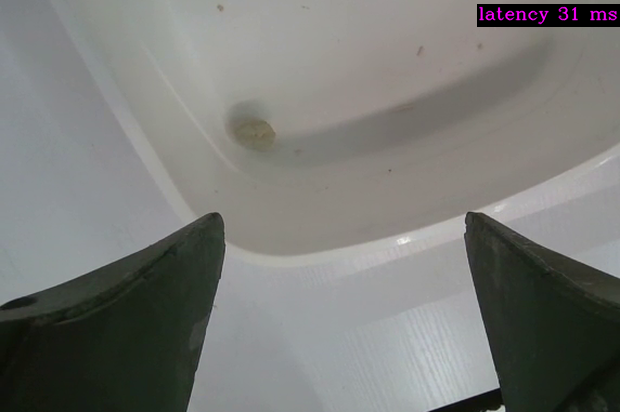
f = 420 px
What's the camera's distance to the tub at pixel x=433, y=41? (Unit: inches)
I'd estimate 10.5 inches.

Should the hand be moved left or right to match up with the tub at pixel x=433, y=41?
Looks like right.

